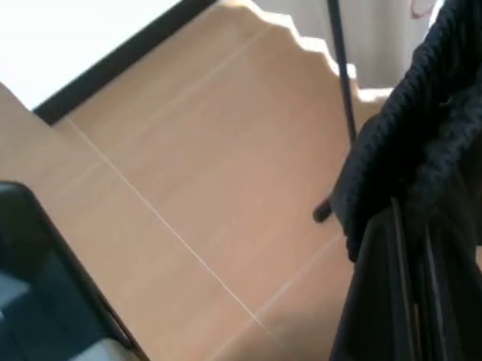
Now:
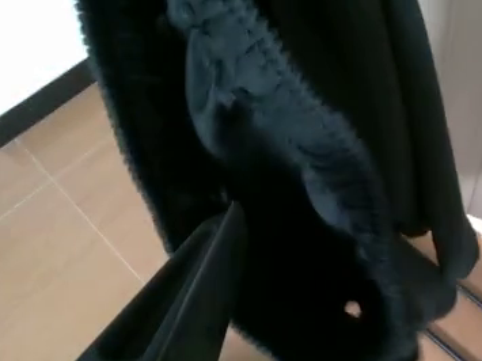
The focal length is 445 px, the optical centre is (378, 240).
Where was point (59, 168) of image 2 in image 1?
[110, 146]
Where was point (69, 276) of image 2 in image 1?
[127, 251]
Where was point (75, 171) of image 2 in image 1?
[126, 149]
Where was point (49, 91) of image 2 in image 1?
[97, 69]
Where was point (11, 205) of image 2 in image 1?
[67, 182]
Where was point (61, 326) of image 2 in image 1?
[122, 300]
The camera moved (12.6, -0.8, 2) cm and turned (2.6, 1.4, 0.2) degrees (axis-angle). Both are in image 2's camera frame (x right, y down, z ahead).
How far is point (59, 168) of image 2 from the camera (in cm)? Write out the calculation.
In image 1: (110, 146)
Lens distortion: too large to triangulate
Depth ~ 156.0 cm
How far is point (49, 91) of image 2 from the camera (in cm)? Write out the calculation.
In image 1: (97, 69)
Lens distortion: too large to triangulate
Depth ~ 162.1 cm
